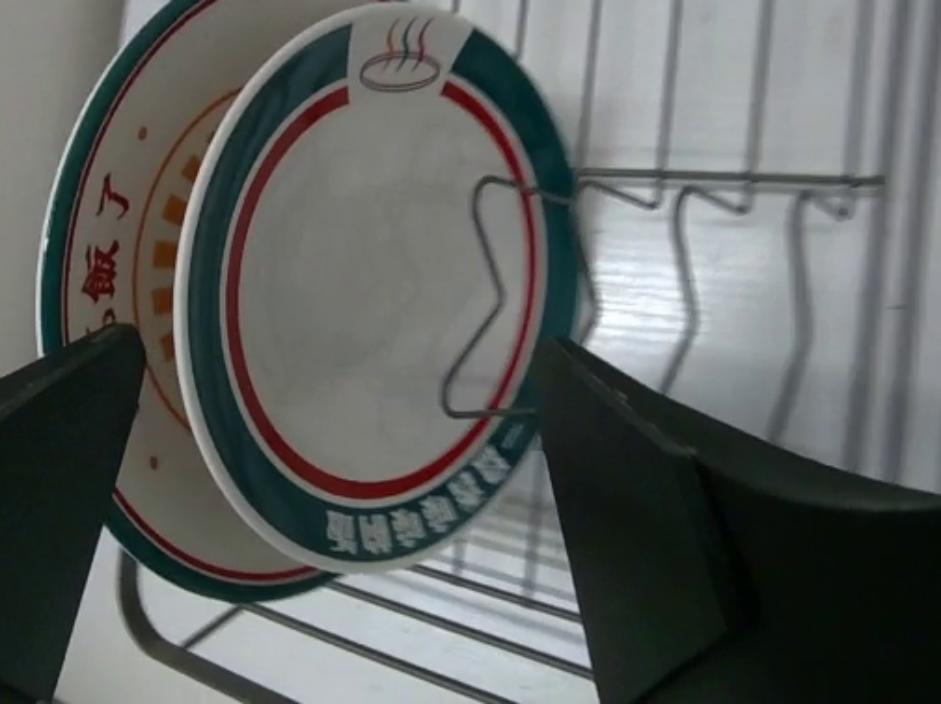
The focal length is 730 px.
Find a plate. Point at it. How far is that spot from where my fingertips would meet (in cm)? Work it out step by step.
Where the fingertips would meet: pixel (333, 345), depth ~ 14.9 cm
Plate: pixel (336, 280), depth ~ 22.7 cm
Ahead = object depth - fingertip depth = 22.7 - 14.9 = 7.8 cm
Right of the fingertips ~ -0.2 cm
Down from the fingertips ~ -1.1 cm
Distance = sqrt(ahead**2 + right**2 + down**2) = sqrt(7.8**2 + (-0.2)**2 + (-1.1)**2) = 7.9 cm
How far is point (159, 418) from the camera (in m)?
0.203
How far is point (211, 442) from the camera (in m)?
0.185
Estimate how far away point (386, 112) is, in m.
0.232
